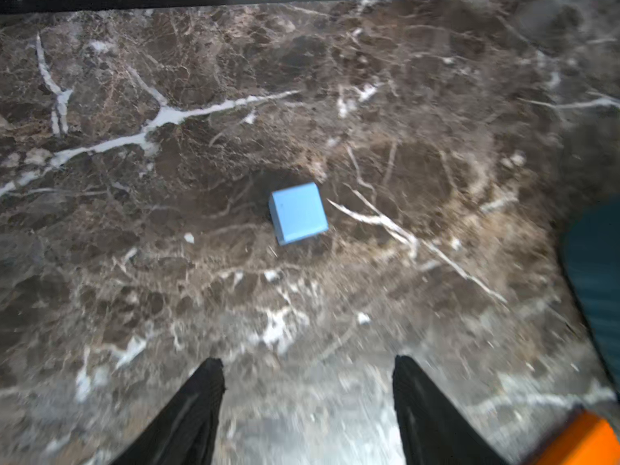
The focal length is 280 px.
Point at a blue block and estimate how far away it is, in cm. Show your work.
Location: (295, 203)
Edges: (290, 188), (304, 238)
Apparent size = √((304 - 290)² + (238 - 188)²) = 52 px
True size ≈ 3.2 cm
Depth = focal length × true size / apparent size = 280 × 3.2 / 52 = 17.2 cm
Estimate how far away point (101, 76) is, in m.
0.195
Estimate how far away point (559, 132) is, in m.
0.278
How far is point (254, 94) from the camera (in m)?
0.217
